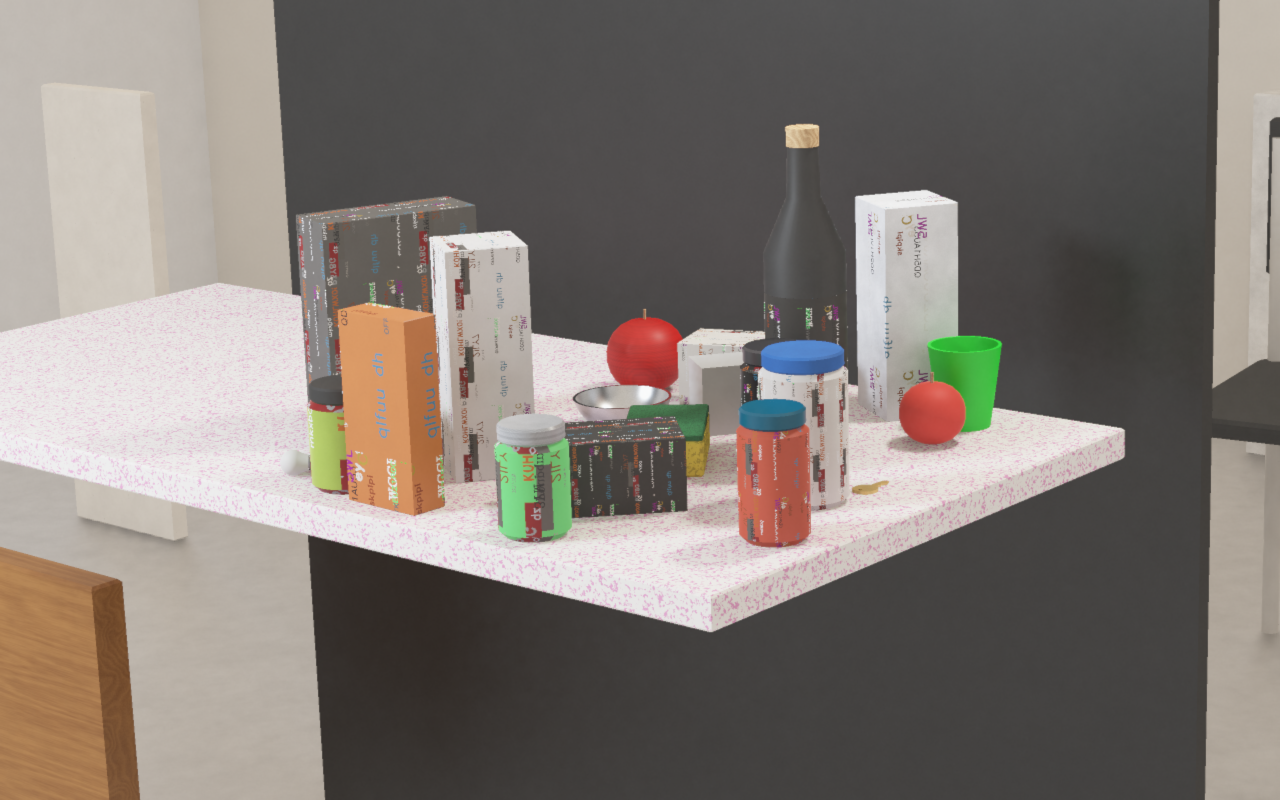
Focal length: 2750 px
1. camera to the bulb at pixel column 295, row 462 longer than camera to the point at column 683, row 7? Return a boolean.
false
2. Work out how far the box at pixel column 902, row 291 is from the camera's viewpoint.
2.62 metres
3. The box at pixel column 902, row 291 to the bulb at pixel column 295, row 462, how far?
0.60 metres
4. How far is the point at column 683, row 7 located from the point at column 895, row 371?
0.58 metres
5. depth from camera for the point at column 895, row 371
2.64 metres
6. Work out how far the point at column 622, row 443 is from the camera's viewpoint.
2.35 metres
7. Compare the point at column 574, row 441 with the point at column 1025, row 191: which one is closer to the camera?
the point at column 574, row 441
